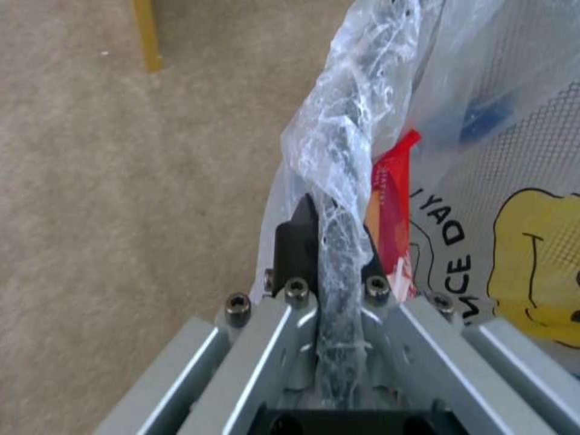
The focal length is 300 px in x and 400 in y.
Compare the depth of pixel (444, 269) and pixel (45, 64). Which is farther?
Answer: pixel (45, 64)
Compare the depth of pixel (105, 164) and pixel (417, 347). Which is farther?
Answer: pixel (105, 164)
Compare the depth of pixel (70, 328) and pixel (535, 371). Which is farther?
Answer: pixel (70, 328)
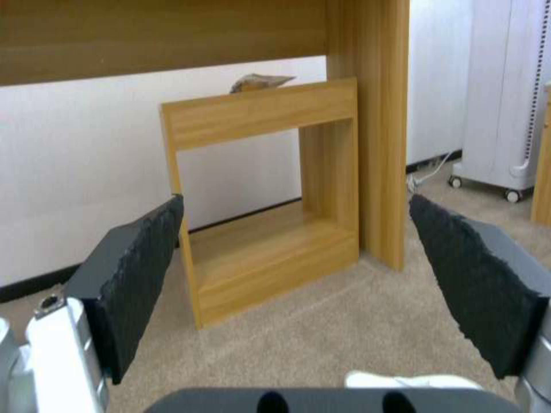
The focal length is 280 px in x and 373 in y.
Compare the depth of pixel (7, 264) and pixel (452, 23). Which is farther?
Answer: pixel (452, 23)
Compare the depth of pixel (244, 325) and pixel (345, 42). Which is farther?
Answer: pixel (345, 42)
